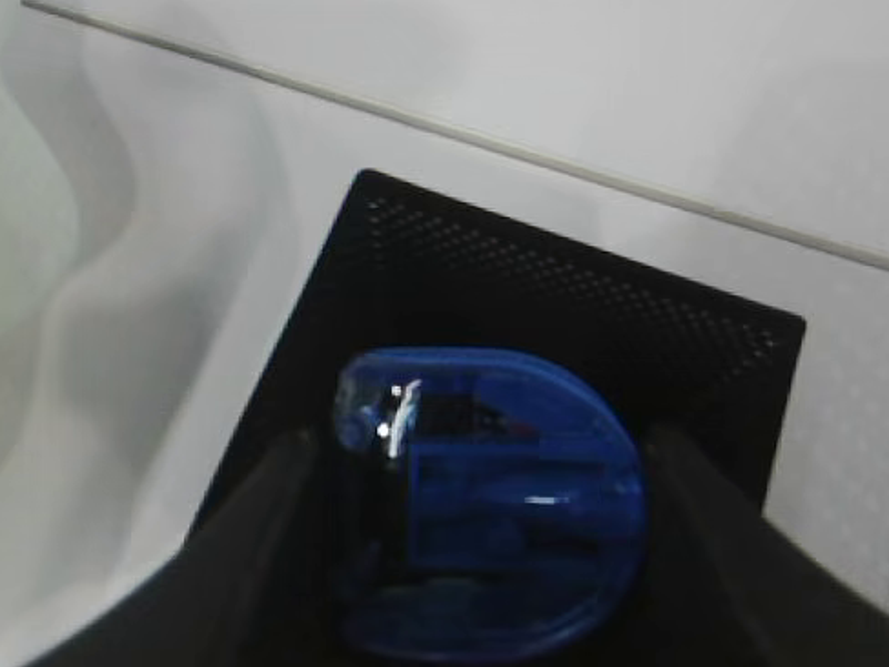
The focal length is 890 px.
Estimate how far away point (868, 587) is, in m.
0.22
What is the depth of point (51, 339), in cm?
23.7
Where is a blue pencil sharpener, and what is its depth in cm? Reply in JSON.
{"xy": [494, 516], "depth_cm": 11.0}
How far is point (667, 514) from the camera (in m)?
0.10
